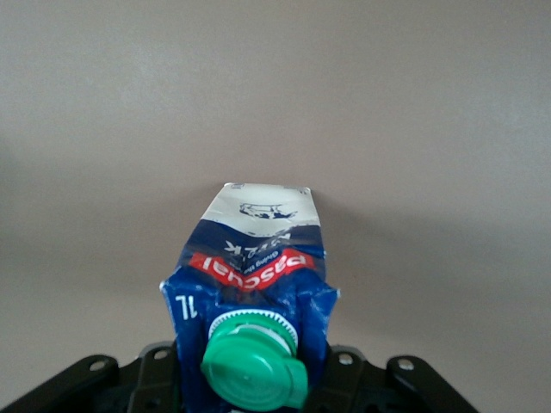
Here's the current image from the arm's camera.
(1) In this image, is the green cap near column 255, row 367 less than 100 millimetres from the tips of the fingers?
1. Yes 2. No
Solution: 1. Yes
